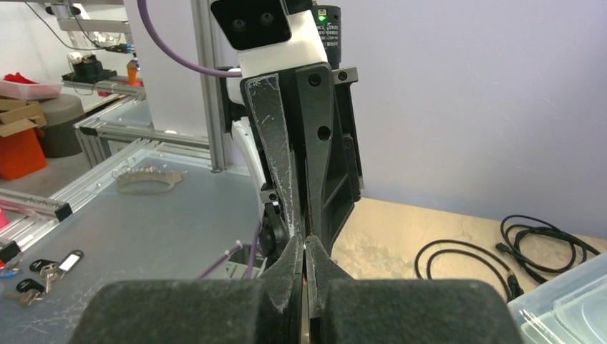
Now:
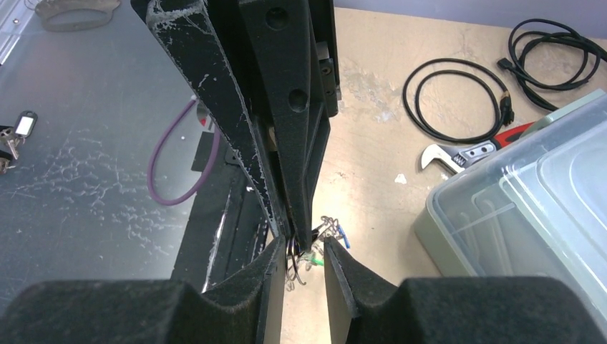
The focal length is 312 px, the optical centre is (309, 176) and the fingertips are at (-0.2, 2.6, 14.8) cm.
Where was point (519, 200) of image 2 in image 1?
[545, 342]
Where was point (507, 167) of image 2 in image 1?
[527, 312]
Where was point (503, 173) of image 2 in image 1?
[525, 318]
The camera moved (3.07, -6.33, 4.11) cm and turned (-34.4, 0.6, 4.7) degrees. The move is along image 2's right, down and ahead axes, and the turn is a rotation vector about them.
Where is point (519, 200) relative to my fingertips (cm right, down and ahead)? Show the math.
Match in image 1: (545, 342)
Lens distortion: small
Corrected for the turn = (545, 342) rotated by (34.4, -0.6, -4.7) degrees = (522, 124)
Disparity in y = 124 - 200 = -76 px
Pixels from centre = 124 - 176 = -52 px
Depth = (focal length × move down - pixels from centre × move ahead) / disparity = (312 × (-6.33) - (-52) × 4.11) / (-76) = (-1974.96 - (-213.72)) / (-76) = -1761.24 / (-76) = 23.2 cm
Right of the camera ≈ 15.8 cm
Down from the camera ≈ 1.8 cm
From the fingertips = (right, down, depth) - fingertips = (15.8, 1.8, 23.2) - (-0.2, 2.6, 14.8) = (16.0, -0.8, 8.4) cm
Would closing now pinch that exact spot? no
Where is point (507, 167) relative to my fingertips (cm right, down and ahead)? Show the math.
Match in image 1: (527, 312)
Lens distortion: small
Corrected for the turn = (527, 312) rotated by (34.4, -0.6, -4.7) degrees = (513, 99)
Disparity in y = 99 - 167 = -68 px
Pixels from centre = 99 - 176 = -77 px
Depth = (focal length × move down - pixels from centre × move ahead) / disparity = (312 × (-6.33) - (-77) × 4.11) / (-68) = (-1974.96 - (-316.47)) / (-68) = -1658.49 / (-68) = 24.4 cm
Right of the camera ≈ 15.8 cm
Down from the camera ≈ -0.7 cm
From the fingertips = (right, down, depth) - fingertips = (15.8, -0.7, 24.4) - (-0.2, 2.6, 14.8) = (16.0, -3.3, 9.6) cm
Would closing now pinch that exact spot? no
